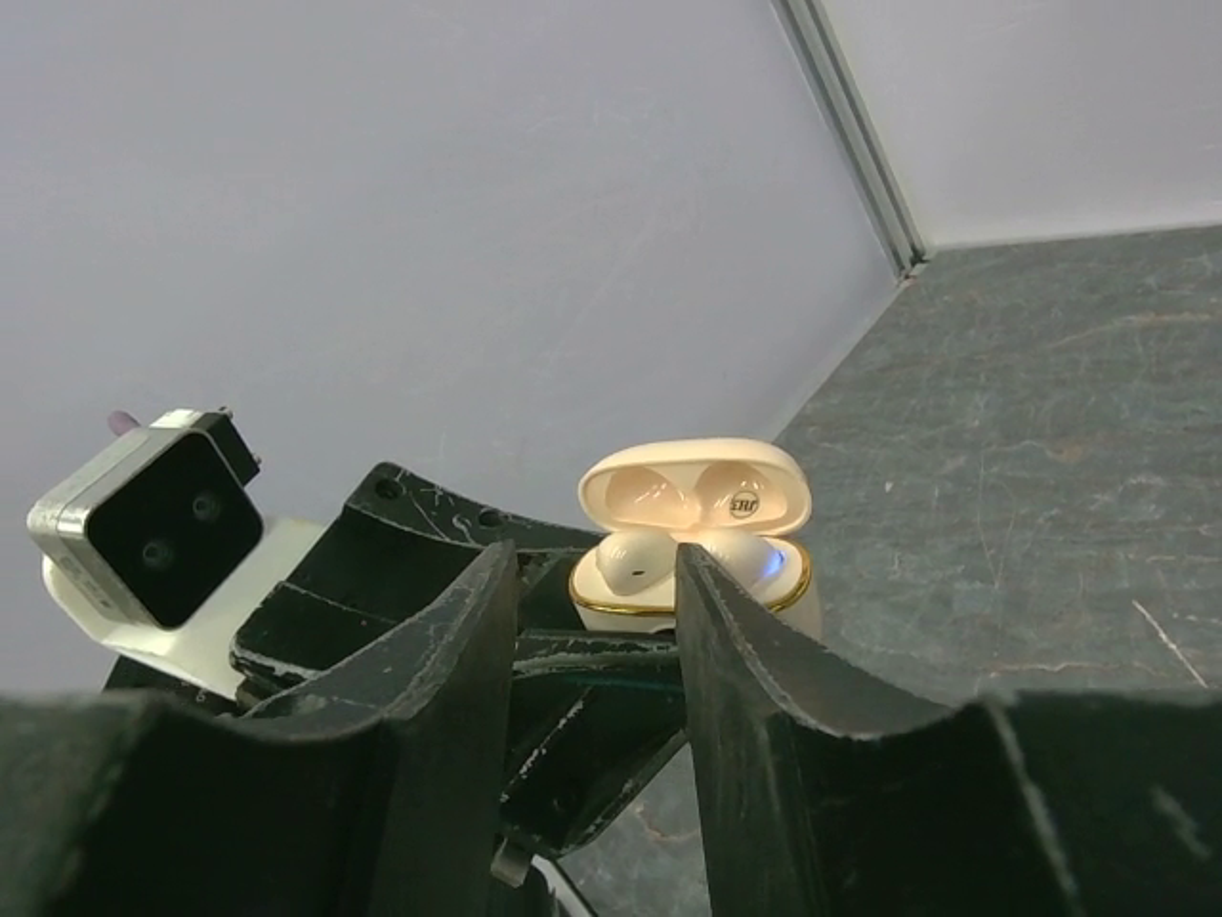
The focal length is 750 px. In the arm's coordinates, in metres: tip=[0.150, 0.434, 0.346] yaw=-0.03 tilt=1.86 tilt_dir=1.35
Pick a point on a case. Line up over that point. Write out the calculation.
Case: pixel (644, 600)
Spot straight below the gripper: (640, 616)
Offset right in the picture ≈ 0.002 m
Offset up in the picture ≈ 0.003 m
Picture right, in the arm's axes = (cos(yaw), sin(yaw)) = (cos(-0.03), sin(-0.03)) = (1.000, -0.030)
Picture up, in the arm's axes = (-sin(yaw), cos(yaw)) = (0.030, 1.000)
Move = offset right × picture right + offset up × picture up = 0.002 × (1.000, -0.030) + 0.003 × (0.030, 1.000) = (0.002, 0.003) m
Target = tip + move = (0.150, 0.434) + (0.002, 0.003) = (0.152, 0.437) m
Distance to move = √(0.002² + 0.003²) = 0.004 m
Already lined up (within 0.02 m)? 0.004 < 0.02, so yes
